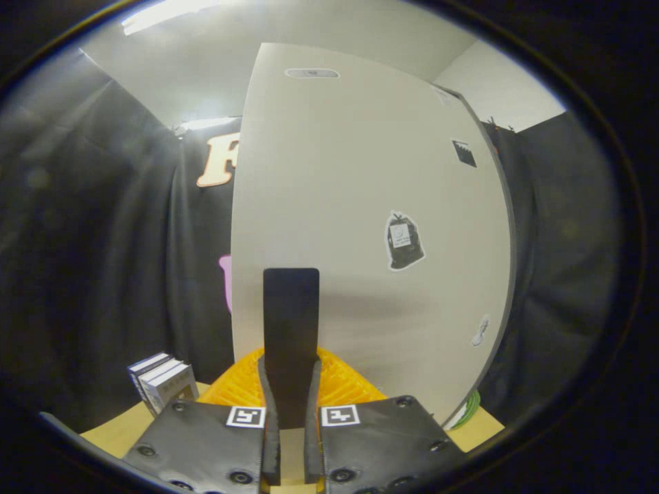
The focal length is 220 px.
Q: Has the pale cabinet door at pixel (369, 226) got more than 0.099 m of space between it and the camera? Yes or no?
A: Yes
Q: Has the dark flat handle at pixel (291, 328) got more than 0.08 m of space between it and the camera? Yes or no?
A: Yes
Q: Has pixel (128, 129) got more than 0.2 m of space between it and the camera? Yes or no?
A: Yes
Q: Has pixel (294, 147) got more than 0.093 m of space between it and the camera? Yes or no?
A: Yes
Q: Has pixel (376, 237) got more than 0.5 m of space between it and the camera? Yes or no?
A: No
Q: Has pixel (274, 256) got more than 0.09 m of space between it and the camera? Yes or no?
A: Yes
